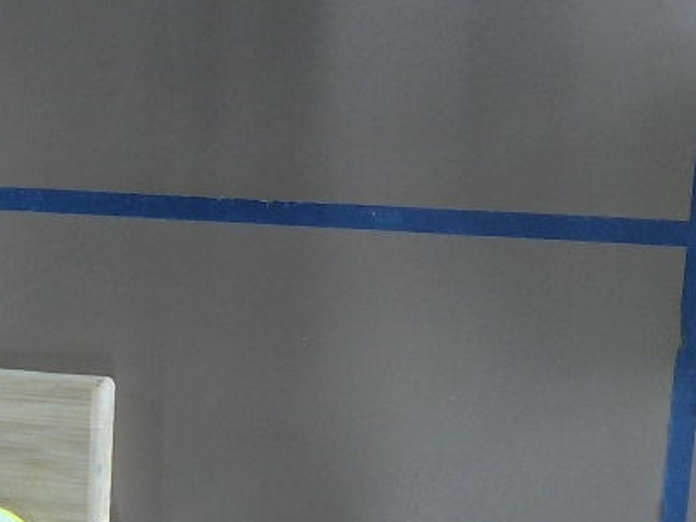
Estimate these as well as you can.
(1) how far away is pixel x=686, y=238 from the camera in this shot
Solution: 31.8 cm
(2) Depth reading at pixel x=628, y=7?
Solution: 31.2 cm
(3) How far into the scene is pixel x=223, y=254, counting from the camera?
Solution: 32.3 cm
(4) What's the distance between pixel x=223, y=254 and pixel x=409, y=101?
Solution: 9.7 cm
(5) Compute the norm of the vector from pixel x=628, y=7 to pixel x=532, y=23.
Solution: 3.6 cm
